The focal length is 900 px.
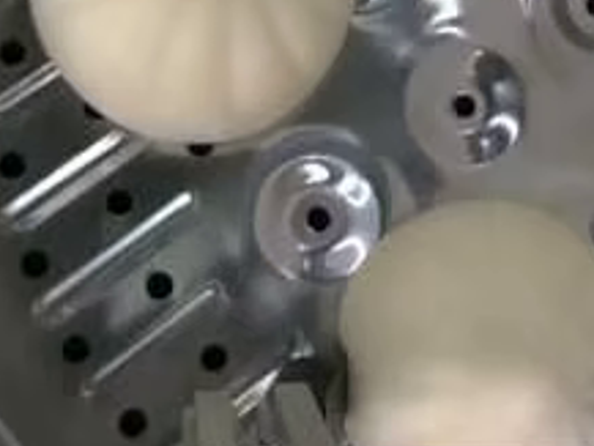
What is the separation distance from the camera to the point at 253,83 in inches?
8.30

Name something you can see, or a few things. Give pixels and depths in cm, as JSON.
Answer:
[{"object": "perforated tray", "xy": [477, 105], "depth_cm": 24.6}]

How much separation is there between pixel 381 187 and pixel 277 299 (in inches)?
1.59

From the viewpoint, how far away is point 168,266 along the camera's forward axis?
0.238 m

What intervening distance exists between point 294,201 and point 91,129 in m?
0.054

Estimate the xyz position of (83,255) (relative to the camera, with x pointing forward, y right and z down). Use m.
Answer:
(0.236, -0.052, 0.008)

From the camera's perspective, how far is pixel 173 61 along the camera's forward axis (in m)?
0.204

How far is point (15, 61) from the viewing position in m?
0.241

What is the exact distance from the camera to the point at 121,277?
23.7cm

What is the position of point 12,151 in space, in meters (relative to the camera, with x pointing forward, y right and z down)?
(0.236, -0.069, -0.018)

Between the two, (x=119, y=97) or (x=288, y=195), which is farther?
(x=288, y=195)

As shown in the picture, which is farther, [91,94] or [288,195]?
[288,195]

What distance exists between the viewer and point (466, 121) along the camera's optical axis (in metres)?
0.245

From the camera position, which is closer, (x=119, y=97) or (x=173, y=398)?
(x=119, y=97)

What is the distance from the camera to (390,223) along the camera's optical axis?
9.53 inches

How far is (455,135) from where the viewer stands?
24.5 centimetres

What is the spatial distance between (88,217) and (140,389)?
0.045 metres

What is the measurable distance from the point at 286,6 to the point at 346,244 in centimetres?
6.7
